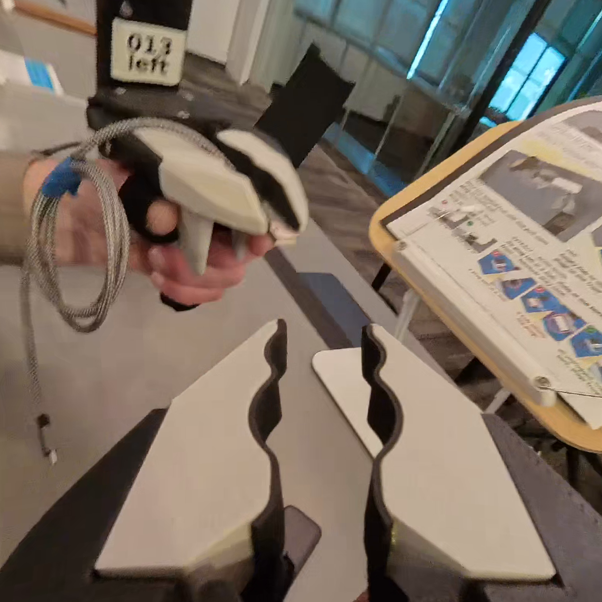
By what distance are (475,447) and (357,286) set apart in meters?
0.658

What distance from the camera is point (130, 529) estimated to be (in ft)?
0.213

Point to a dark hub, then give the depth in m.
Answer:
(301,536), 0.329 m

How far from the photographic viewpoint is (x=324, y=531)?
13.41 inches

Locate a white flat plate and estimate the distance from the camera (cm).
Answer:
(339, 383), 50.4 cm

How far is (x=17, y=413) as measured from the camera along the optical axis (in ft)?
1.107

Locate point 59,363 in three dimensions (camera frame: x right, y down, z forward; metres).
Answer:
(-0.215, 0.061, 0.389)

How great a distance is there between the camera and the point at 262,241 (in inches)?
9.43

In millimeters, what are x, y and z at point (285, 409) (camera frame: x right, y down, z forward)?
(-15, 119, 442)

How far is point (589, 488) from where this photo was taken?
5.899 feet

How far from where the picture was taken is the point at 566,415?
1.061 ft

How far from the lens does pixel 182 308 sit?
308 mm

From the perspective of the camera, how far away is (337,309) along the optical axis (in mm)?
646
